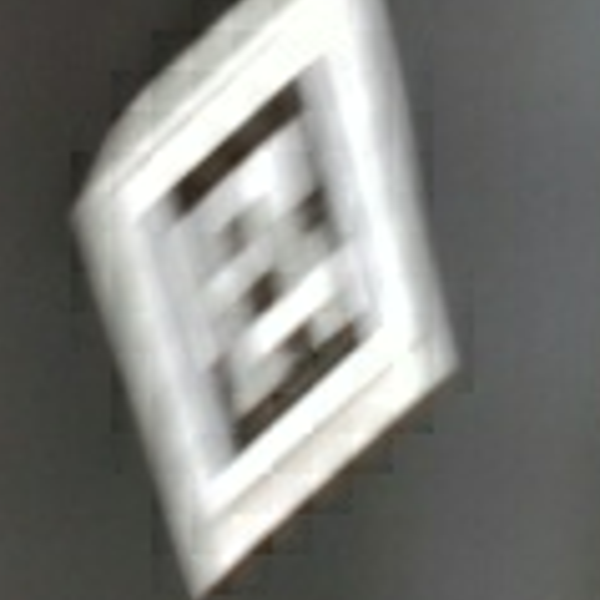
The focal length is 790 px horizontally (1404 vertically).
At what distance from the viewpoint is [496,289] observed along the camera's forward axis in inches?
5.03

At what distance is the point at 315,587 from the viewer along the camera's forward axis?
131 mm

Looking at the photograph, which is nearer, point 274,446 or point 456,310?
point 274,446

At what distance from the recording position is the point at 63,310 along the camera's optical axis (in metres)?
0.121

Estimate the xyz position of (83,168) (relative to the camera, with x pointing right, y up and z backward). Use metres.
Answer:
(-0.032, 0.011, -0.118)

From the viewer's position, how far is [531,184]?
4.96 inches

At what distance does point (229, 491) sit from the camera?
9.7 centimetres

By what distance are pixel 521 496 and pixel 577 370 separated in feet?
0.048

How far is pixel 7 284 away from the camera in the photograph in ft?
0.391

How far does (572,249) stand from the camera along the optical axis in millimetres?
128

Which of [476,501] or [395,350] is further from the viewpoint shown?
[476,501]

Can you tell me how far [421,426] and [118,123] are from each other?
0.055 meters

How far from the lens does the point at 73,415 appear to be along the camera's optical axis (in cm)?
12.3

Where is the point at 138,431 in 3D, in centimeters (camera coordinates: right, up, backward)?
(-2.5, -1.2, -12.4)

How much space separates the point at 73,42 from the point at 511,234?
0.069 metres

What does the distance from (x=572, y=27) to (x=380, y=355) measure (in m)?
0.049

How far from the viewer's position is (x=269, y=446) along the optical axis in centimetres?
9.7

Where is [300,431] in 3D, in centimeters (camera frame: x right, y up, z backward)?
(0.0, -0.9, -9.7)

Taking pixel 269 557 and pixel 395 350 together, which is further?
pixel 269 557

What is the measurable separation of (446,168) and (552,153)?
0.66 inches
